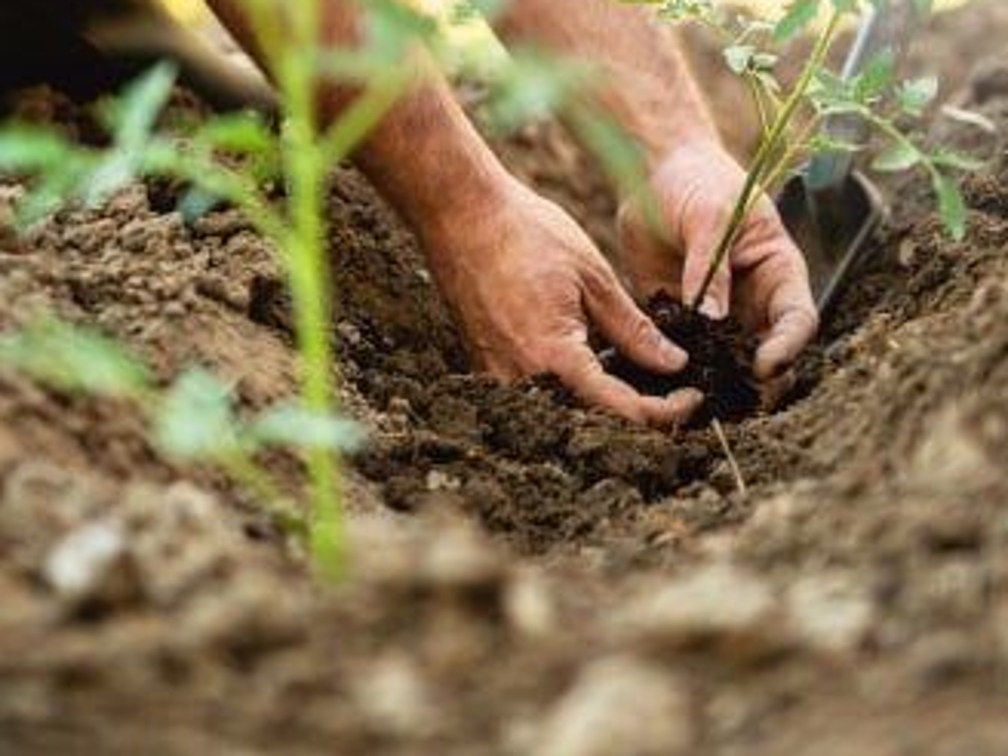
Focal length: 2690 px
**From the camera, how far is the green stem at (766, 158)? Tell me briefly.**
I'd say 1.37 metres.

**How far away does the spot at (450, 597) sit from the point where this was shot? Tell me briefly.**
Around 0.94 metres.

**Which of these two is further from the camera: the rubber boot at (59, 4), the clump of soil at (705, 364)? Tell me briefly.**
The rubber boot is further away.

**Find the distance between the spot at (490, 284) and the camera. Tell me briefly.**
Maybe 1.33 metres.

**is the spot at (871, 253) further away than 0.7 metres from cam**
yes

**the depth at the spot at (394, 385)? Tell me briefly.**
1.31 metres, roughly.

